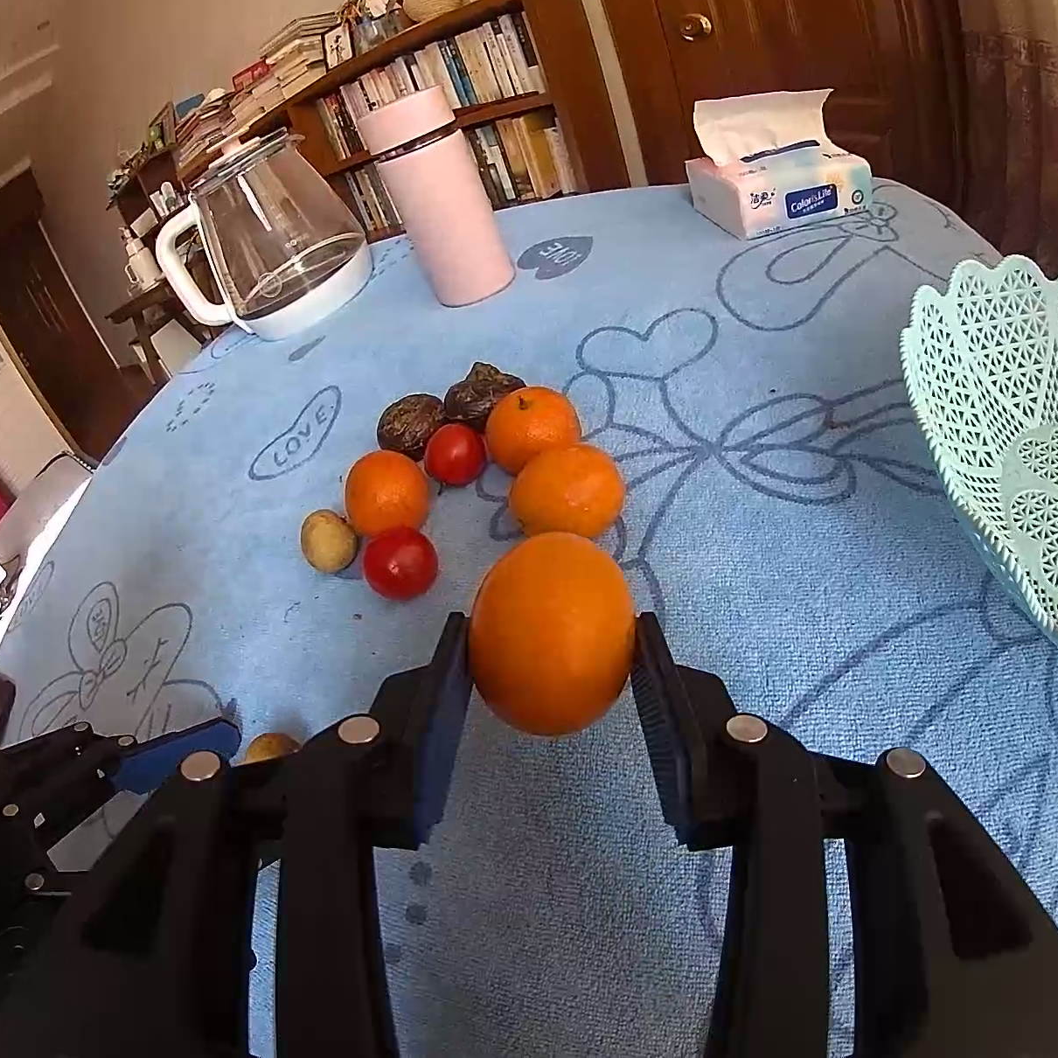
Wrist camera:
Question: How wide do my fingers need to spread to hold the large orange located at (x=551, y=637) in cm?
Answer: I'd say 3.5 cm.

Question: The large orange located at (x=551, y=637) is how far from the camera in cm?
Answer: Roughly 10.2 cm from the viewpoint.

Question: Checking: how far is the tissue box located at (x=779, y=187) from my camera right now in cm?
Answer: 30.7 cm from the camera.

